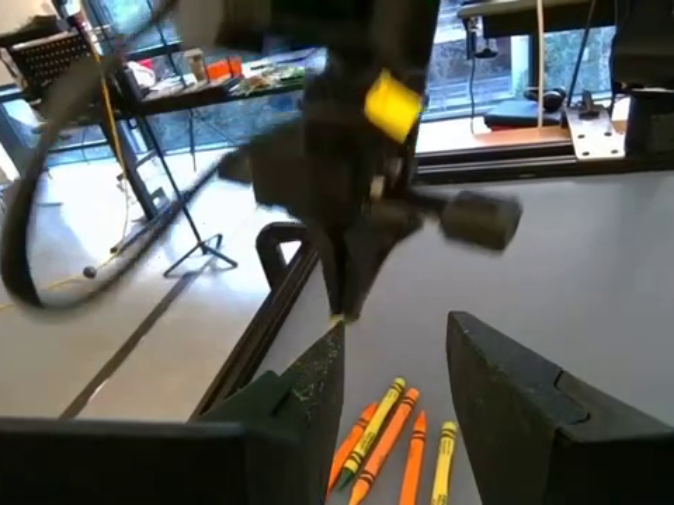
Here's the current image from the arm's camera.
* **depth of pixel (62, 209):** 11.2 feet
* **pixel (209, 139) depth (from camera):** 11.6 feet
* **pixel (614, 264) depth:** 1.3 feet
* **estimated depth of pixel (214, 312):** 6.4 feet
